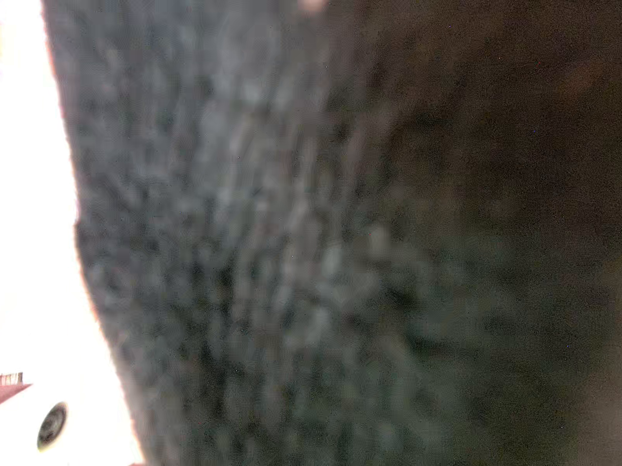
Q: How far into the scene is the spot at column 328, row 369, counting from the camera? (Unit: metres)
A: 0.070 m
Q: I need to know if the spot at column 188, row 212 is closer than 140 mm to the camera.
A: Yes
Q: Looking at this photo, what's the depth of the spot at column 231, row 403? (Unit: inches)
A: 2.9 in
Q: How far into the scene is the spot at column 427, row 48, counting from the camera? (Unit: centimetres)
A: 5.8 cm
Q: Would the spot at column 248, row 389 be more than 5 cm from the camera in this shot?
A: Yes
